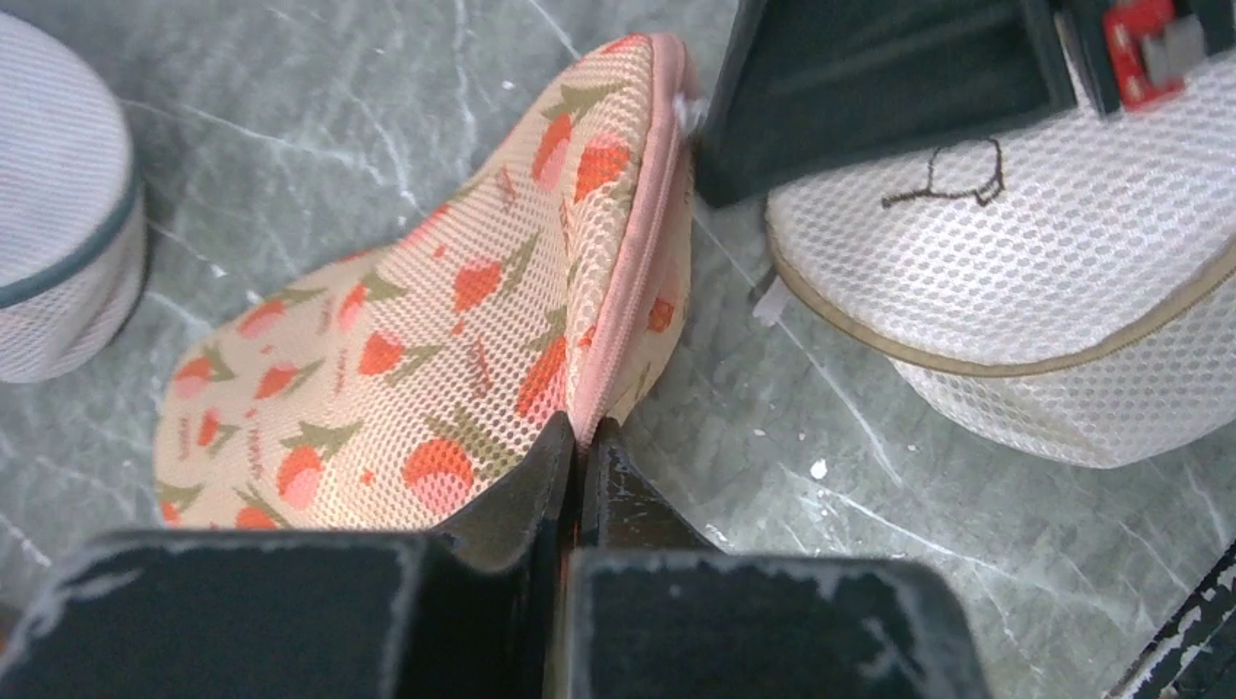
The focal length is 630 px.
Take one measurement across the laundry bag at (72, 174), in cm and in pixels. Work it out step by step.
True size ≈ 16.4 cm
Edges: (72, 54), (72, 369)
Apparent size = 369 - 54 = 315 px
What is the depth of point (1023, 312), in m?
0.205
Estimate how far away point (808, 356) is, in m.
0.266
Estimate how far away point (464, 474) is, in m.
0.177
